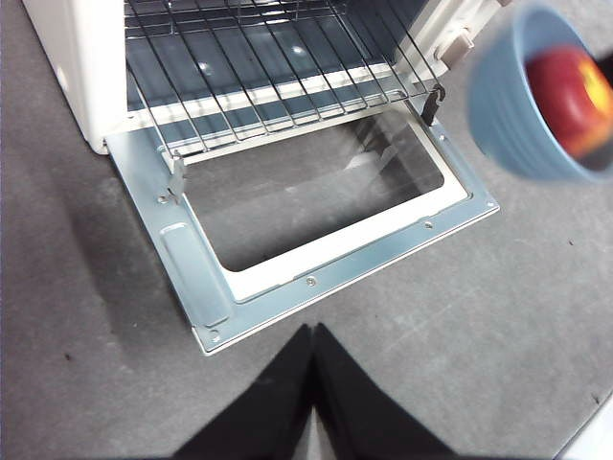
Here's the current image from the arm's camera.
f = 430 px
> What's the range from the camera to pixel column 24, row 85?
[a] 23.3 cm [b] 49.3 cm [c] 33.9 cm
[c]
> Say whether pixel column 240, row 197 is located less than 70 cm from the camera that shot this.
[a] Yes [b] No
[a]
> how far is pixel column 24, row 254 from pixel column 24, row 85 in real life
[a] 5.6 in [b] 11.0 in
[a]
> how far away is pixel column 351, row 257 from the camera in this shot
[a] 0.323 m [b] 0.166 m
[a]
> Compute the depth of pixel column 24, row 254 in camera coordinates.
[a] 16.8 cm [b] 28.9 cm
[b]
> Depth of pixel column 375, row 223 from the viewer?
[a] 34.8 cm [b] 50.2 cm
[a]
